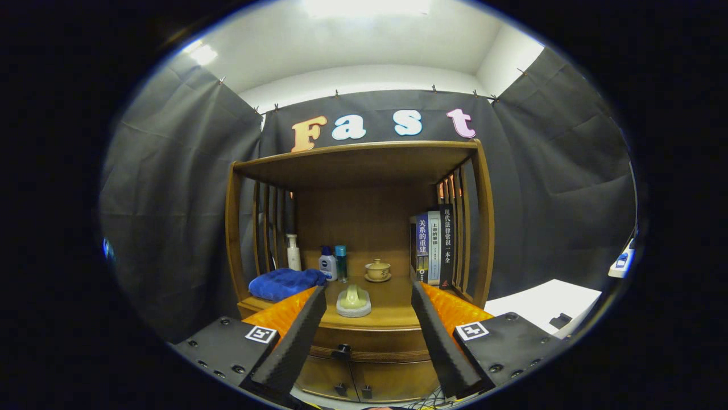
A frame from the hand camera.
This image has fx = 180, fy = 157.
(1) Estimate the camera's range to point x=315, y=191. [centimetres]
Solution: approx. 68.1 centimetres
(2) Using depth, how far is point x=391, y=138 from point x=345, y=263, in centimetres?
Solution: approx. 62.1 centimetres
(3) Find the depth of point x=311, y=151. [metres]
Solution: approx. 0.359 metres
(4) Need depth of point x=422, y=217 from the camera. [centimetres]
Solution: approx. 52.7 centimetres
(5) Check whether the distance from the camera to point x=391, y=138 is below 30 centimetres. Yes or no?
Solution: no
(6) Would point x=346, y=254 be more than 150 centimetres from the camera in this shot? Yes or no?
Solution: no
